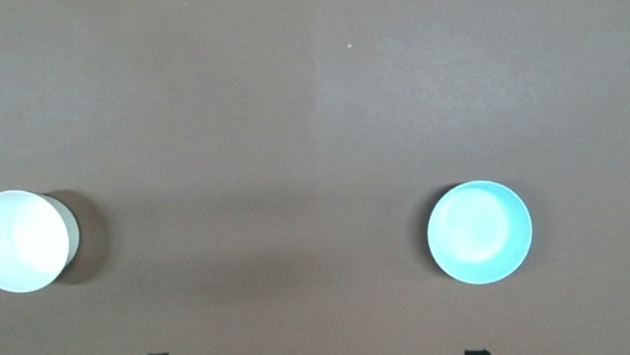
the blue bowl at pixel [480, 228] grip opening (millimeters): 119
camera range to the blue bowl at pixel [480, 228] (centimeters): 60
